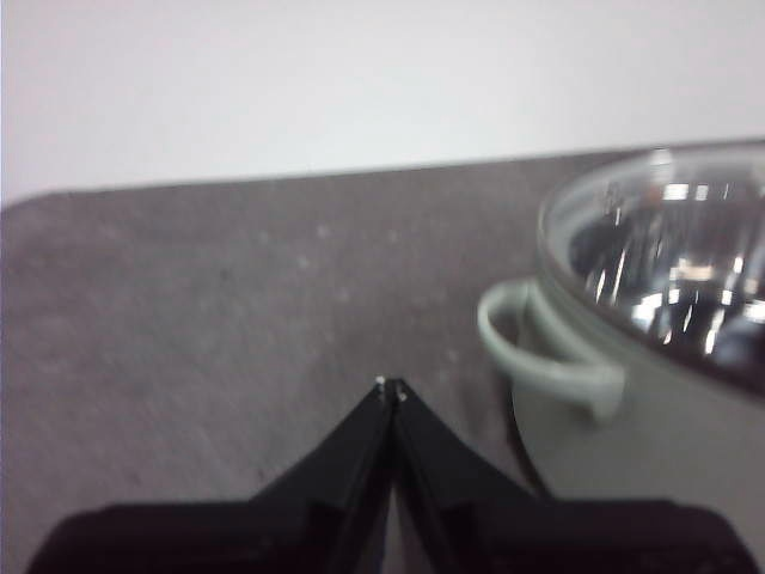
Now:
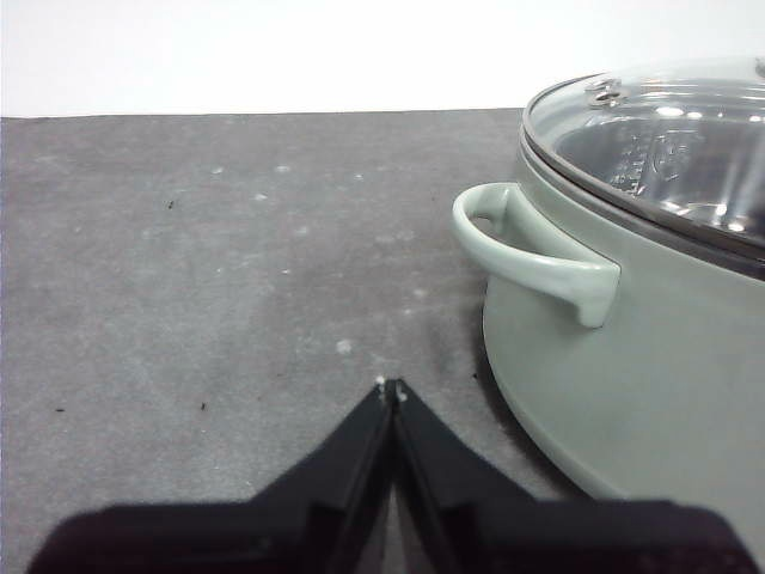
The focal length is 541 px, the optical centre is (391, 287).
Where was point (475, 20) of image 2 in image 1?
[499, 79]
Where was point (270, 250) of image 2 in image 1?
[314, 317]
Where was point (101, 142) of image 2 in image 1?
[158, 212]
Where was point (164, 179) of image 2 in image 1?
[216, 248]
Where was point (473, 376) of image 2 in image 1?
[505, 441]
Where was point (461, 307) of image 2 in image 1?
[493, 372]
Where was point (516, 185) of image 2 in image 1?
[535, 283]
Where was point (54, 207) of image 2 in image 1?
[120, 279]
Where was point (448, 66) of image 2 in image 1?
[475, 122]
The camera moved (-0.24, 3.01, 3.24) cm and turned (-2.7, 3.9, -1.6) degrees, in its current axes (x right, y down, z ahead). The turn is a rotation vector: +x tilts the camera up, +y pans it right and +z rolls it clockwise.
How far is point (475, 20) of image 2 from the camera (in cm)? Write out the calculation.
Match in image 1: (499, 79)
Lens distortion: small
Without the rotation = (499, 79) rotated by (2.7, -3.9, 1.6) degrees = (469, 54)
Shift in y = 54 - 20 = 34 px
Pixels from centre = 54 - 287 = -233 px
Depth = (focal length · move down - pixels from centre · move ahead) / shift = (541 · 3.01 - (-233) · 3.24) / 34 = (1628.41 - (-754.92)) / 34 = 2383.33 / 34 = 70.1 cm
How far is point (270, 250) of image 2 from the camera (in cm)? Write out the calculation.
Match in image 1: (314, 317)
Lens distortion: small
Without the rotation = (314, 317) rotated by (2.7, -3.9, 1.6) degrees = (276, 289)
Shift in y = 289 - 250 = 39 px
Pixels from centre = 289 - 287 = 2 px
Depth = (focal length · move down - pixels from centre · move ahead) / shift = (541 · 3.01 - 2 · 3.24) / 39 = (1628.41 - 6.48) / 39 = 1621.93 / 39 = 41.6 cm
